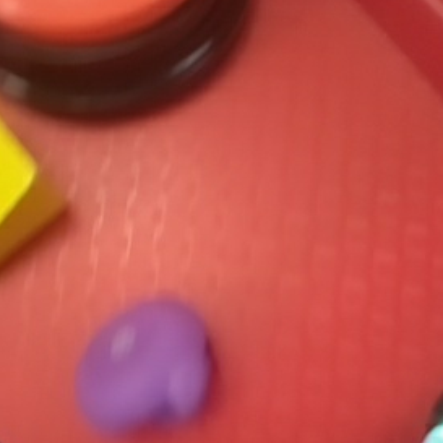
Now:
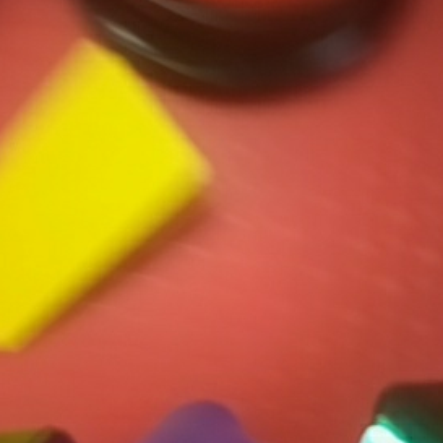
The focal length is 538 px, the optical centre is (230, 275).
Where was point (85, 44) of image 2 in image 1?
out of view
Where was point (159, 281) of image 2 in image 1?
[36, 282]
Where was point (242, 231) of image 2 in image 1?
[107, 235]
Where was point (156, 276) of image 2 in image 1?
[33, 278]
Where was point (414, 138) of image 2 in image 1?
[259, 147]
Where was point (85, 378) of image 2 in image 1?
out of view
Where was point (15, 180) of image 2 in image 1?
out of view
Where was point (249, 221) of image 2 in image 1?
[113, 226]
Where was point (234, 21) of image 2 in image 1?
[73, 56]
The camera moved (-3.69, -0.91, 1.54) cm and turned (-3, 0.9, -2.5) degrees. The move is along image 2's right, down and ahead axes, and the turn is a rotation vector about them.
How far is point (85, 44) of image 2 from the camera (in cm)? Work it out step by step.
In image 1: out of view, so can't triangulate
Depth by eye ≈ 12.8 cm
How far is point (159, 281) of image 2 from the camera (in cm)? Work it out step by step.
In image 1: (36, 282)
Lens distortion: small
Without the rotation = (36, 282) rotated by (3, -0.9, 2.5) degrees = (27, 245)
Shift in x = 27 − 159 = -132 px
Pixels from centre = 27 − 230 = -203 px
Depth = (focal length × move right − pixels from centre × move ahead) ÷ shift = (538 × (-3.69) − (-203) × 1.54) ÷ (-132) = (-1985.22 − (-312.62)) ÷ (-132) = -1672.6 ÷ (-132) = 12.7 cm
